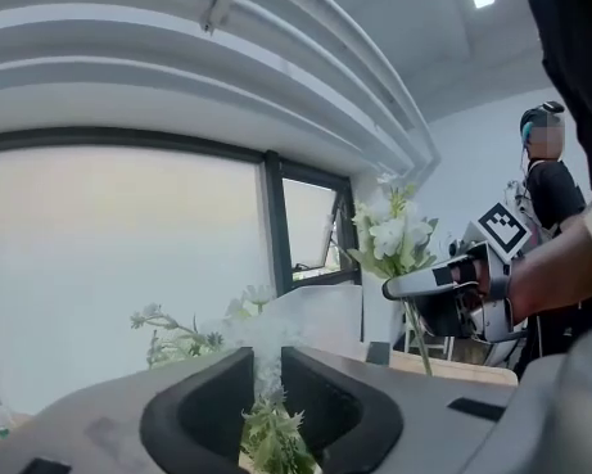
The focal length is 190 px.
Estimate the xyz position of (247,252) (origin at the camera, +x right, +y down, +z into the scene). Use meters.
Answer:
(-0.262, 0.082, 1.018)

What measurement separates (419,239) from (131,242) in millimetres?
923

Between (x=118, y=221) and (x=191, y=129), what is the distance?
1.805ft

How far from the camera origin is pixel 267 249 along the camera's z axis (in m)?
1.092

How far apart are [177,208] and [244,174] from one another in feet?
1.394

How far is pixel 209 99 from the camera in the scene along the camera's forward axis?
0.674 m

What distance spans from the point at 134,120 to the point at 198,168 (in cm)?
37.3

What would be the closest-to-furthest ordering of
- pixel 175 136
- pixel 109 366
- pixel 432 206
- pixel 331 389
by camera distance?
pixel 331 389 → pixel 109 366 → pixel 175 136 → pixel 432 206

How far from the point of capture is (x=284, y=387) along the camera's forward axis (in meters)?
0.090

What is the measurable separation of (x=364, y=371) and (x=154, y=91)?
37.02 inches

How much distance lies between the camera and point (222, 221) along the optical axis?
3.058 ft

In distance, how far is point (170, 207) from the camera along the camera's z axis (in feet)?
2.489

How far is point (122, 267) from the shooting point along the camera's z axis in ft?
1.948

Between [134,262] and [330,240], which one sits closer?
[134,262]

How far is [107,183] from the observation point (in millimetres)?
574

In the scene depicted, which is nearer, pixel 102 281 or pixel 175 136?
pixel 102 281

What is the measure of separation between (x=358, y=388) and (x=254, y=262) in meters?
1.022

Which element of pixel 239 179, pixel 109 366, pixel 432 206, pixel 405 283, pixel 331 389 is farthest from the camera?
pixel 432 206

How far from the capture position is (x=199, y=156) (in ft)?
2.854

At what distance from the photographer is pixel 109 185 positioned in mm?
581

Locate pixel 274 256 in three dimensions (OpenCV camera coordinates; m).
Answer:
(-0.120, 0.107, 1.071)

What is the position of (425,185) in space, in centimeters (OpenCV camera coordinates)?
(109.9, -44.1, 151.6)

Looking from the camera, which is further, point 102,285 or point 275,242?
point 275,242
